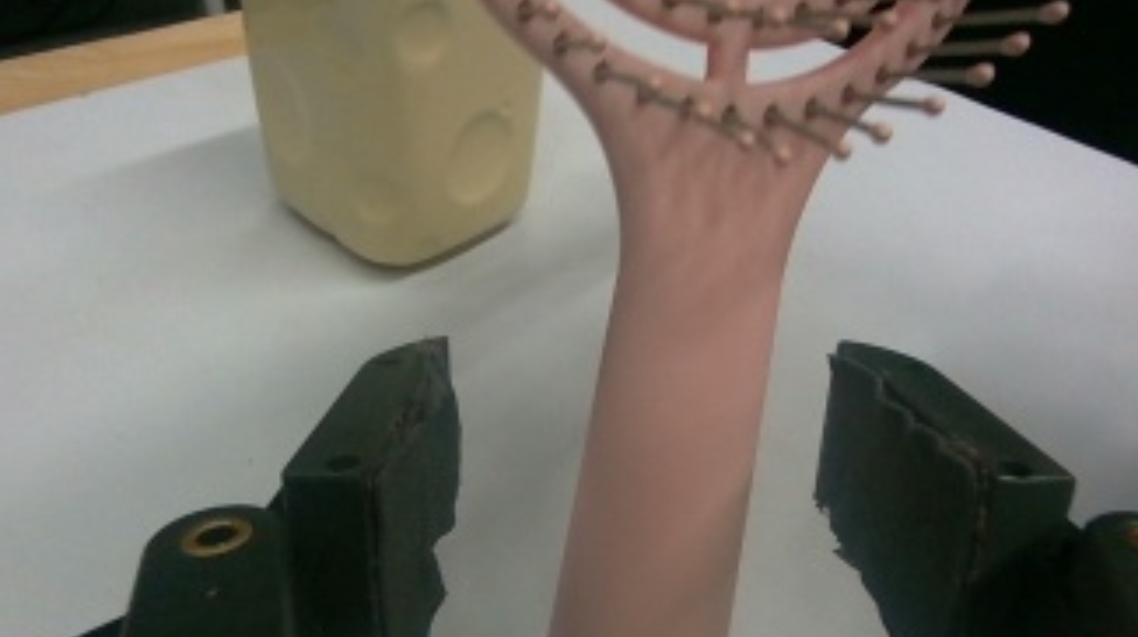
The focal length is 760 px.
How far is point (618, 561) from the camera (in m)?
0.099
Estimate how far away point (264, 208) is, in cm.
30.1
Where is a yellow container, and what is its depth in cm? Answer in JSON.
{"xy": [390, 96], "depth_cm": 22.8}
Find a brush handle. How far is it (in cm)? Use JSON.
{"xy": [670, 481], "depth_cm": 9.7}
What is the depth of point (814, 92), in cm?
10.2
